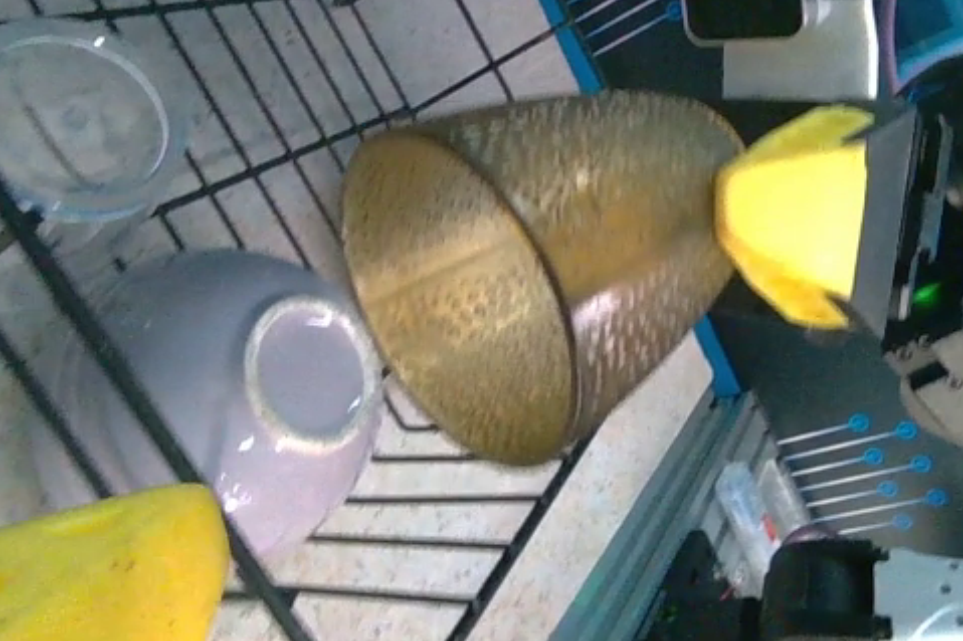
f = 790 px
Where should a text box go to avoid covering the lavender bowl at (x=254, y=356), left or right?
Answer: right
Suppose the lavender bowl at (x=254, y=356) and a cup placed at the exact middle of the image trade positions. Which way does the lavender bowl at (x=254, y=356) travel, right or left?
Answer: right
